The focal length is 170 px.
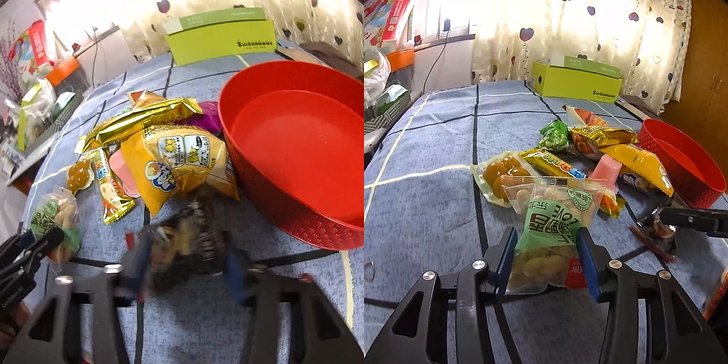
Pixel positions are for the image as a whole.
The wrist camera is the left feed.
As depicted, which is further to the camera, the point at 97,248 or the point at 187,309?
the point at 97,248

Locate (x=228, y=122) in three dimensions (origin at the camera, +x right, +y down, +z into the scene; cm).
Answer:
(4.4, -5.8, 15.5)

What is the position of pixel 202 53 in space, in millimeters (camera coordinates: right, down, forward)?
(48, -315, 334)

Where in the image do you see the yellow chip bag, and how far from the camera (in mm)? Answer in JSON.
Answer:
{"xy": [182, 165], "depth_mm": 123}

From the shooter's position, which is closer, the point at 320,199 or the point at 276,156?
the point at 320,199

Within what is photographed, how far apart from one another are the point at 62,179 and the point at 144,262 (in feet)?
0.87

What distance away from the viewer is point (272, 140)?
15.0 cm

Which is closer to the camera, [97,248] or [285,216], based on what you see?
[285,216]

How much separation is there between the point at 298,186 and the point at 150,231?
12.2 cm

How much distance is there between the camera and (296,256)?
0.10 metres

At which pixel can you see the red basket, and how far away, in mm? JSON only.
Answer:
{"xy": [310, 232], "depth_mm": 80}

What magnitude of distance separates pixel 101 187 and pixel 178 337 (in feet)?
0.53

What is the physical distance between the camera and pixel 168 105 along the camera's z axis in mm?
151

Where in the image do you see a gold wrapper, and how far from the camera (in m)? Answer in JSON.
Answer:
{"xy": [139, 120], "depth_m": 0.155}

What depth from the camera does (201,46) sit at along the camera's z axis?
0.32 metres

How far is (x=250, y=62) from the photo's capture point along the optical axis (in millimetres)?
277

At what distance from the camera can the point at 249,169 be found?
9.6cm

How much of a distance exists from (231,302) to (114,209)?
131 millimetres

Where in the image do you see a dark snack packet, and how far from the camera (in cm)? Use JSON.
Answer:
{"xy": [187, 238], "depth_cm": 10.8}

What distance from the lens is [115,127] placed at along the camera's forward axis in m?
0.15

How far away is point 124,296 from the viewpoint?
5.9cm
